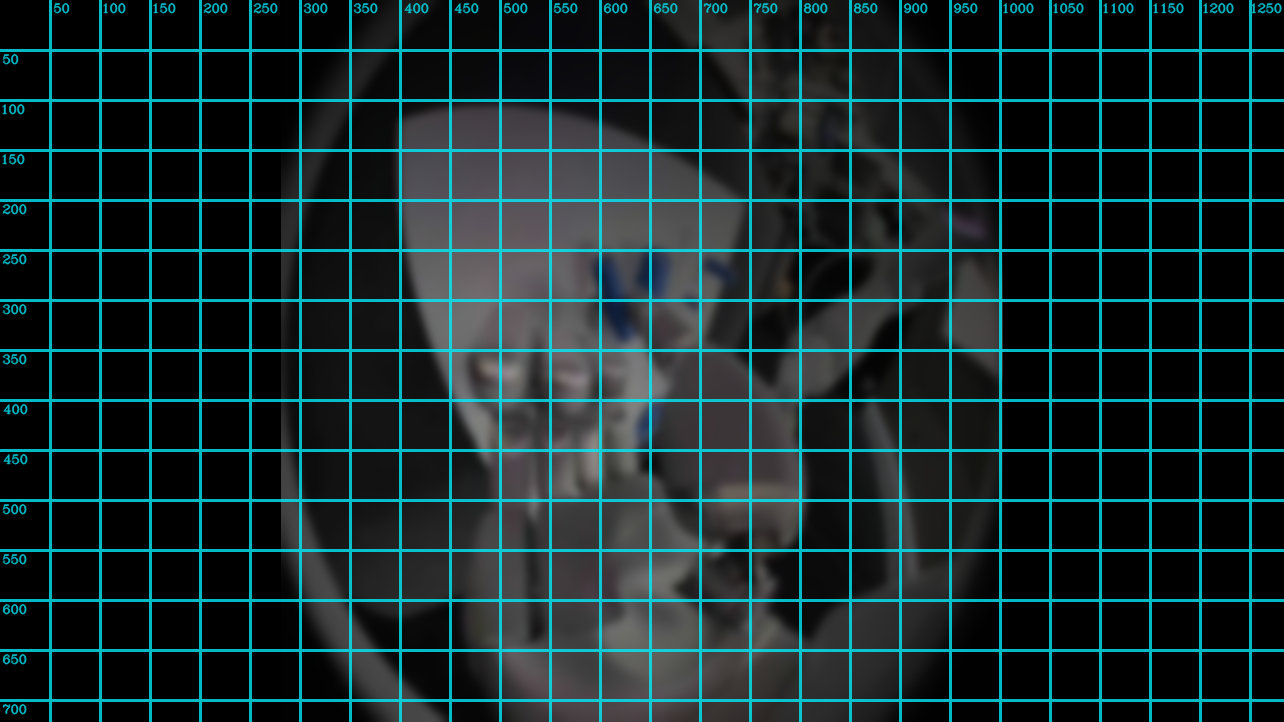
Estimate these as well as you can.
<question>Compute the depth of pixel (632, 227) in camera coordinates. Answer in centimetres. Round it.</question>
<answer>15 cm</answer>
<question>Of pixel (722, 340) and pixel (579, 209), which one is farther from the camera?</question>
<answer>pixel (722, 340)</answer>
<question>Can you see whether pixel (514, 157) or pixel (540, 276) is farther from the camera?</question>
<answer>pixel (540, 276)</answer>
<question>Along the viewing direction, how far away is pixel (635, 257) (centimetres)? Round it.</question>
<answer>17 cm</answer>
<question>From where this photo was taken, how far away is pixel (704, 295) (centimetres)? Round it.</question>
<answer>29 cm</answer>
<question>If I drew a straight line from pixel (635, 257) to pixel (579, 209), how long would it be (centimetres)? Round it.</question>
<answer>6 cm</answer>
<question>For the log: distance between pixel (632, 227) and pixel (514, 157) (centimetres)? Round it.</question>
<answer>10 cm</answer>
